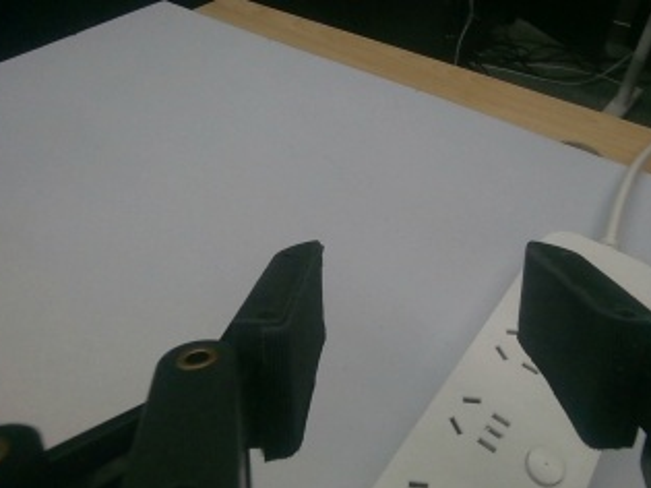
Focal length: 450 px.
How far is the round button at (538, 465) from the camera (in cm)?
17.3
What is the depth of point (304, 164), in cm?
35.1
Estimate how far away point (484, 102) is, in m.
0.44
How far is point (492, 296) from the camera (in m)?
0.27
